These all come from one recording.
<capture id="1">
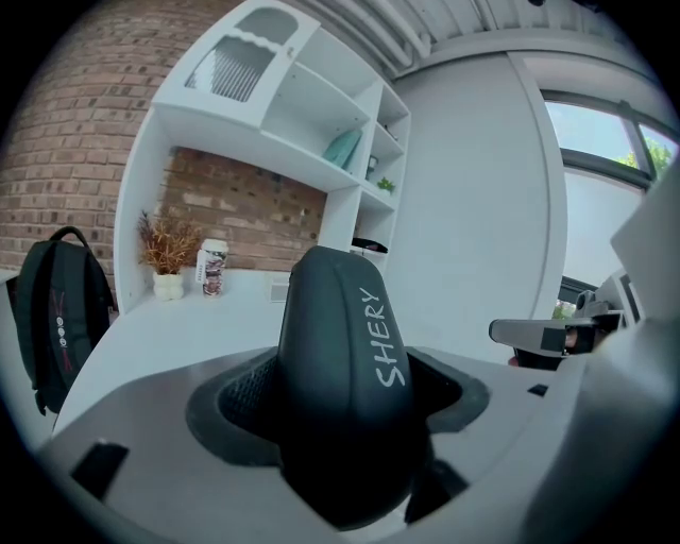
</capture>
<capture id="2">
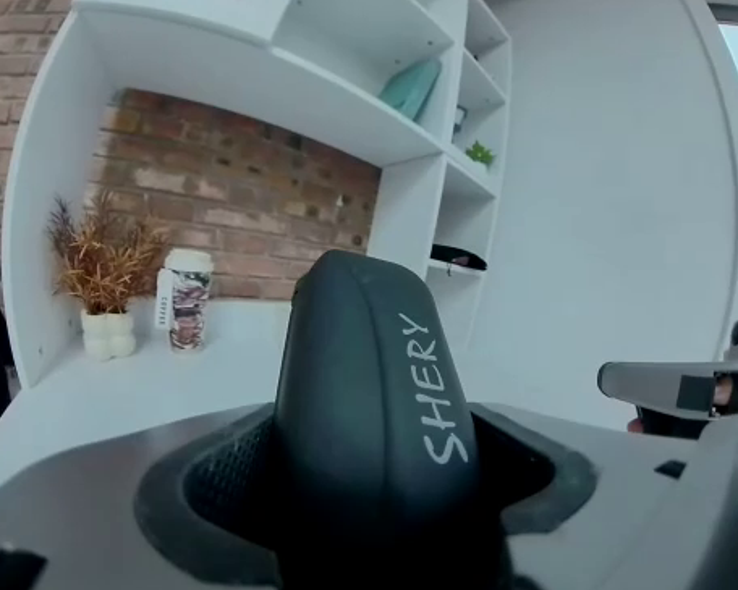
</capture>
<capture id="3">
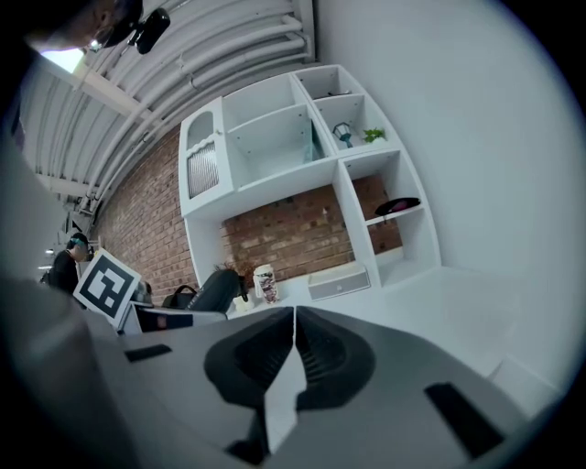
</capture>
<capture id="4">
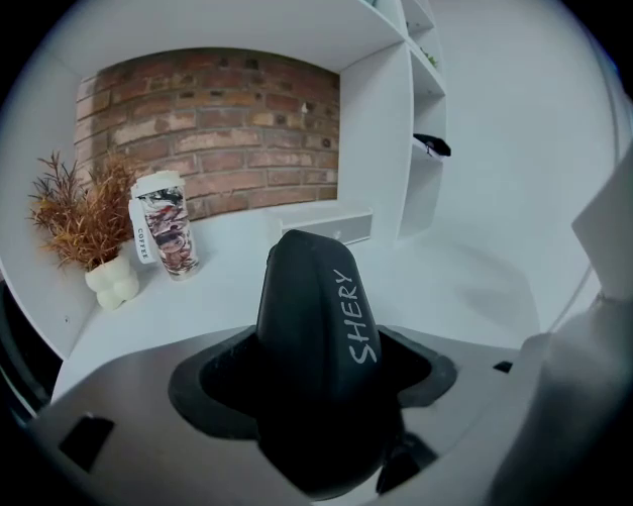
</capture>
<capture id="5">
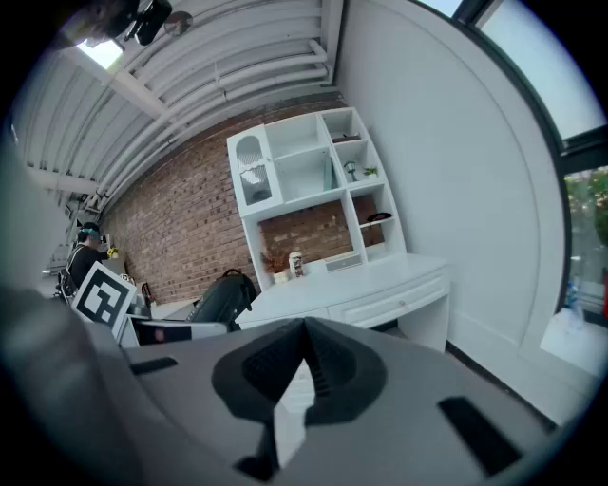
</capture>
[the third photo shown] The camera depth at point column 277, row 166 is 72.1 centimetres.
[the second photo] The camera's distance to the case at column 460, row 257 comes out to 61.8 centimetres.
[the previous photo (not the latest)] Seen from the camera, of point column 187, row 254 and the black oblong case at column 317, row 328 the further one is point column 187, row 254.
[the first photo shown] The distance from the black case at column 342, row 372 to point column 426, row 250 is 76.9 centimetres.
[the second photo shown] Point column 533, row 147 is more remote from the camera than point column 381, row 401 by 51.1 centimetres.
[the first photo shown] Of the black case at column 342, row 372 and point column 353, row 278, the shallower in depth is the black case at column 342, row 372.
